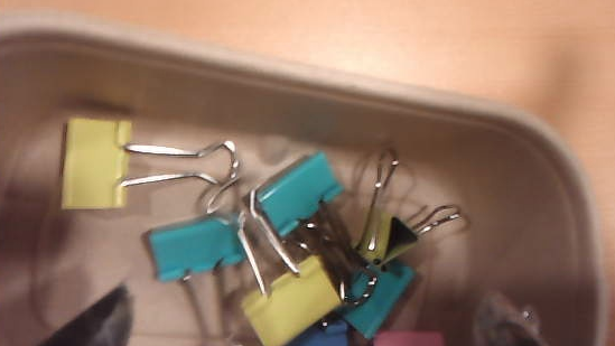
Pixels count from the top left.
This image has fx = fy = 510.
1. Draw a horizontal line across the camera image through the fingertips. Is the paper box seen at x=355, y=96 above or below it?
above
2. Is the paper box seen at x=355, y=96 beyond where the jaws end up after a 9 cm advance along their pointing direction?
no
